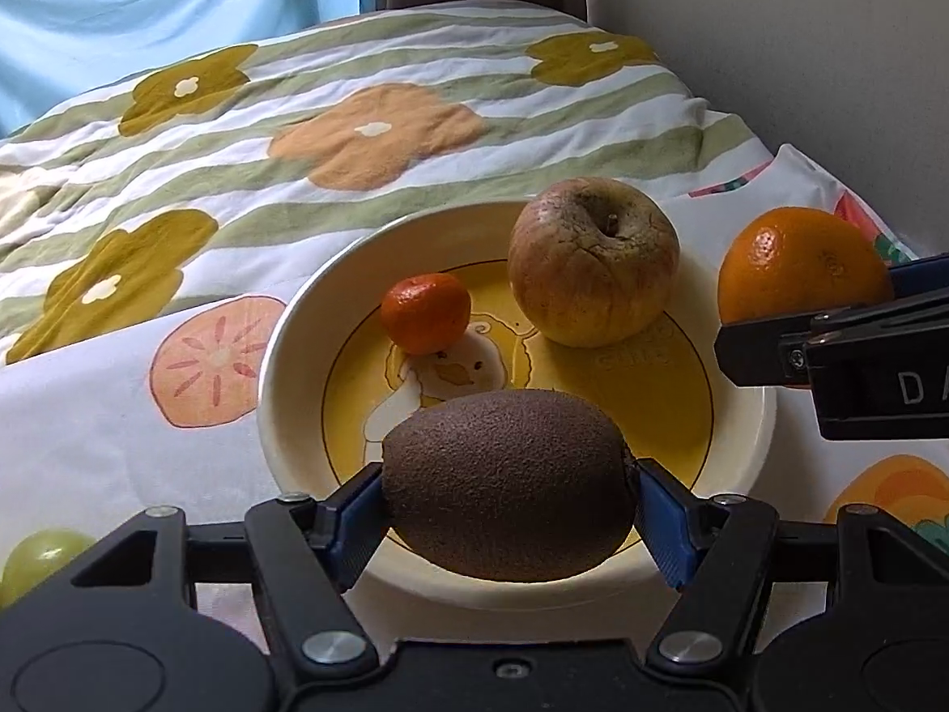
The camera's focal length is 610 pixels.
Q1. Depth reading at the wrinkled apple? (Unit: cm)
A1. About 21.7 cm

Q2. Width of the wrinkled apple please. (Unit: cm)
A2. About 6.7 cm

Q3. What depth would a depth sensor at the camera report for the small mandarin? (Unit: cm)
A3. About 24.2 cm

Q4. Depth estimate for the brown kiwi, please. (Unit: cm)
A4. About 12.3 cm

